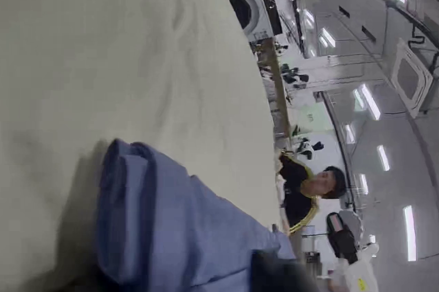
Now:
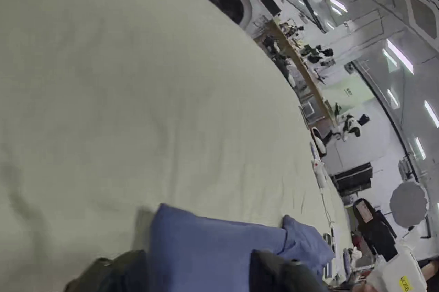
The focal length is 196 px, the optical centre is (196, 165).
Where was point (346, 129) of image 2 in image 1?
[299, 150]
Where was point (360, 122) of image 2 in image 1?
[314, 147]
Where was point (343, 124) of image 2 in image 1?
[298, 145]
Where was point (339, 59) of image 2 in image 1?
[311, 86]
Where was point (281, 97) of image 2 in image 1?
[262, 111]
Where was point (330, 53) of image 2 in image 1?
[305, 78]
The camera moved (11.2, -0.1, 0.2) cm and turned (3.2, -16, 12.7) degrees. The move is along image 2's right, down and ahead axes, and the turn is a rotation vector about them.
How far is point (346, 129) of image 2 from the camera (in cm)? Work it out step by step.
In image 1: (299, 150)
Lens distortion: too large to triangulate
Depth by eye: about 310.3 cm
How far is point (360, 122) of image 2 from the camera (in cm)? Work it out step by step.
In image 1: (314, 147)
Lens distortion: too large to triangulate
Depth by eye: about 307.7 cm
